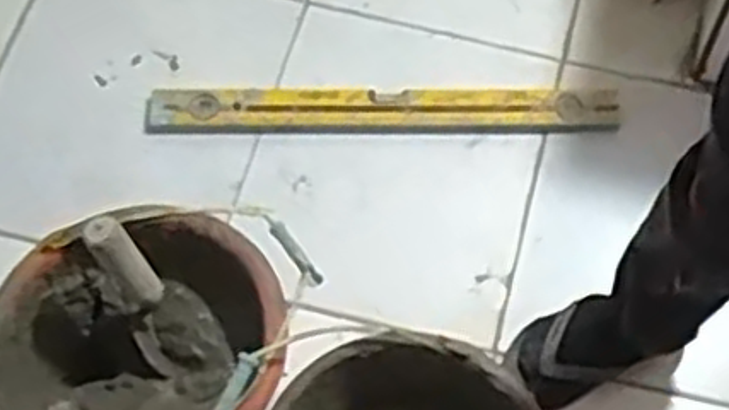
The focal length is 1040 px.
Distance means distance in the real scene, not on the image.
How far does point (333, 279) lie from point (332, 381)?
7.05 inches

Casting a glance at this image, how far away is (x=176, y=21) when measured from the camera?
4.710 ft

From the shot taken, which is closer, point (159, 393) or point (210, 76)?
point (159, 393)

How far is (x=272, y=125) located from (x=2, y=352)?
0.423 m

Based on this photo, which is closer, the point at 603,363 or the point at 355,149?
the point at 603,363

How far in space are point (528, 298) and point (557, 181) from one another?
15.9 centimetres

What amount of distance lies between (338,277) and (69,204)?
35.2cm

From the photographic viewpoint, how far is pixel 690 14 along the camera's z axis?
134.2cm

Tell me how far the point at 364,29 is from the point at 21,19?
455mm

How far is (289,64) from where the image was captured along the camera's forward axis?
4.519 feet

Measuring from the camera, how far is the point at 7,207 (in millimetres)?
1334

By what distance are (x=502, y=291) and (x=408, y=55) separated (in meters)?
0.349

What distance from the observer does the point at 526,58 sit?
136.8 cm

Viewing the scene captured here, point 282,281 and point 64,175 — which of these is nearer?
point 282,281

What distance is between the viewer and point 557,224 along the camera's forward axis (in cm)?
126.7

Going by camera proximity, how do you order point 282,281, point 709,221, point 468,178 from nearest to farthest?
point 709,221 → point 282,281 → point 468,178

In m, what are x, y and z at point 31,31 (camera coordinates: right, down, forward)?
(-0.434, -0.229, 1.440)

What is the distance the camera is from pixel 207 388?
3.669 ft

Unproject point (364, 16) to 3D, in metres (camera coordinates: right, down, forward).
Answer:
(0.001, -0.257, 1.427)

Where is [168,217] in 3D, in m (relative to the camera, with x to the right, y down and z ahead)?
(-0.200, 0.013, 1.115)

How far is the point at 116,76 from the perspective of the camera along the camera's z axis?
4.589ft

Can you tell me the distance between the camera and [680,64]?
1322 mm

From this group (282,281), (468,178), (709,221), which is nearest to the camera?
(709,221)
